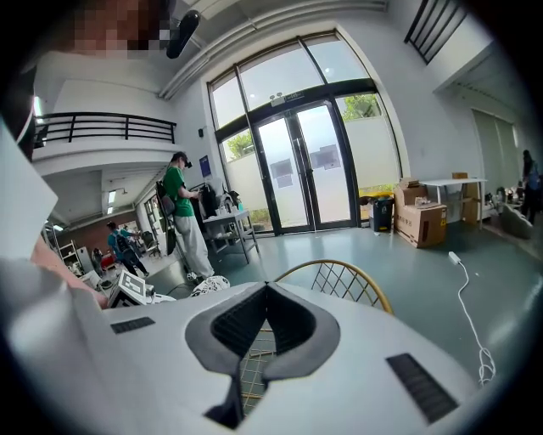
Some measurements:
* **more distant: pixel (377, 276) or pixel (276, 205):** pixel (276, 205)
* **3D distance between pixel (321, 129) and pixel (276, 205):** 1.6 meters
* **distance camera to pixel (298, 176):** 2.2 meters
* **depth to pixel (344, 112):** 1.6 meters
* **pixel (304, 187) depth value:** 2.2 meters
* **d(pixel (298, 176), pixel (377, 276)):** 1.9 meters
